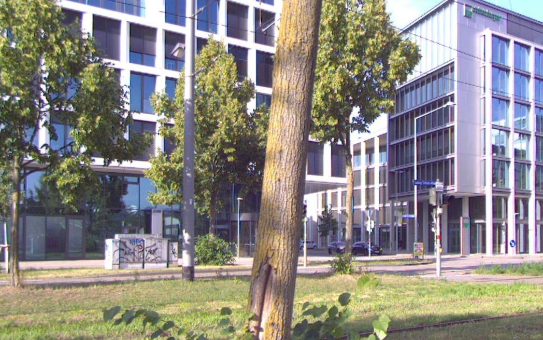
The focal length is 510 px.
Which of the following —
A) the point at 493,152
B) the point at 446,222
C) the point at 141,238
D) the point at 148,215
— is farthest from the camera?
the point at 446,222

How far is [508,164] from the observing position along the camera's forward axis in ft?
201

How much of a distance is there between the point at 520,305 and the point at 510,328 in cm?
207

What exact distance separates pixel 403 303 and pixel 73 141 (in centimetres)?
782

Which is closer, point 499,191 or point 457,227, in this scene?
point 457,227

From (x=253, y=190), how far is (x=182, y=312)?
6.24 meters

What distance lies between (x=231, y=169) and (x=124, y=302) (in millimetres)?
18376

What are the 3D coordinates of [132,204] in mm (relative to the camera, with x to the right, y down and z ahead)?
(-10786, 2587, 39173)

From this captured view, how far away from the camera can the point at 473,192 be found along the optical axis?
63.5 meters

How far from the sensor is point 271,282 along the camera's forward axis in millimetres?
2685

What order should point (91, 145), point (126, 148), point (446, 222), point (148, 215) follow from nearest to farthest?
point (91, 145) → point (126, 148) → point (148, 215) → point (446, 222)

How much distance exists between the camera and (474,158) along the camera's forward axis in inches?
2338

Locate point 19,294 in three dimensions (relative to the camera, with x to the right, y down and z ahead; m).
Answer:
(-5.54, 2.62, 10.88)

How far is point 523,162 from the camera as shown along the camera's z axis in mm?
63936

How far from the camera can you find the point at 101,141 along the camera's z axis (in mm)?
12818

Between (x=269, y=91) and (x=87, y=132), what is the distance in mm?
9799

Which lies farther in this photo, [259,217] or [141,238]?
[141,238]

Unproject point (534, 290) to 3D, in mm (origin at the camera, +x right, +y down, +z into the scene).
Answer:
(6001, 2661, 11589)

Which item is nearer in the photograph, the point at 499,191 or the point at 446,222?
the point at 499,191

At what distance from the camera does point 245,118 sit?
2842 centimetres

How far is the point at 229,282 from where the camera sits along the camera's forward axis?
1340cm

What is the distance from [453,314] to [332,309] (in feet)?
6.78

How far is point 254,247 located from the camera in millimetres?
2758
